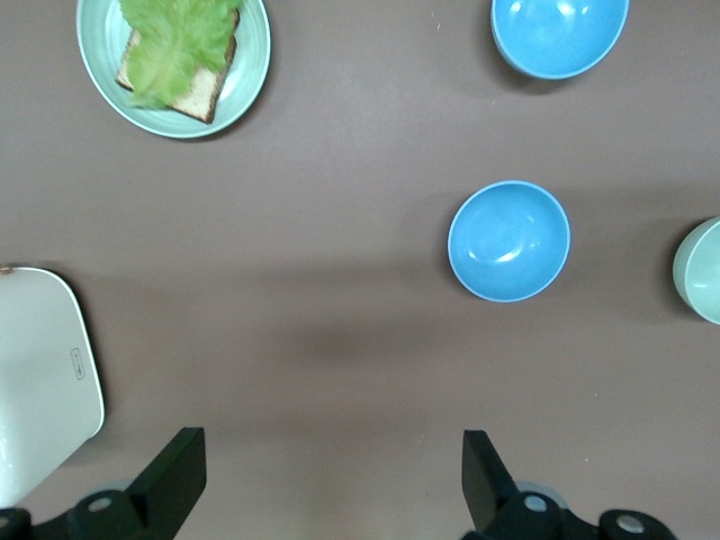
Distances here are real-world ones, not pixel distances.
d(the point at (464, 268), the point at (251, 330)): 10.7 in.
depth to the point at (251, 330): 21.6 in.
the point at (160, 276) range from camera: 20.9 in.
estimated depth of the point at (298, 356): 21.9 in.
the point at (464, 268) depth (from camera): 19.9 in.
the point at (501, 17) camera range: 17.9 in.
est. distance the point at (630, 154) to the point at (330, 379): 17.9 in.
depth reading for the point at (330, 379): 22.2 in.
